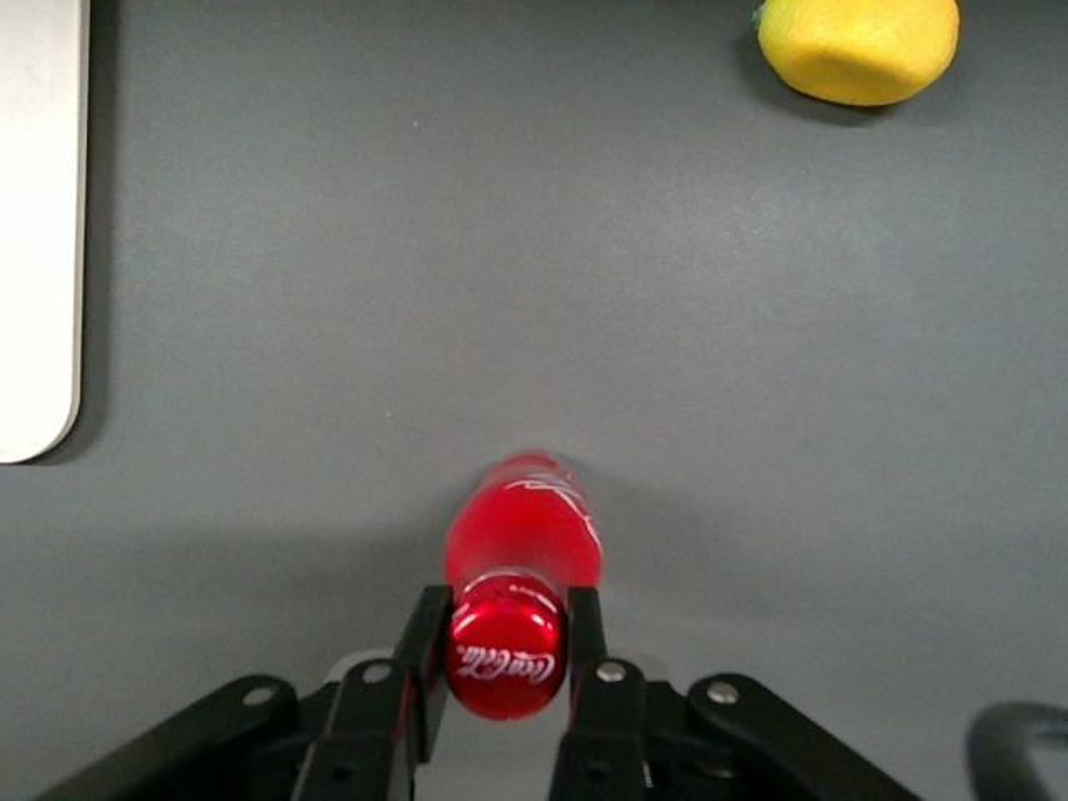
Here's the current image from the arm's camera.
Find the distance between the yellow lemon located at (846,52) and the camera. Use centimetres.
about 27.3 cm
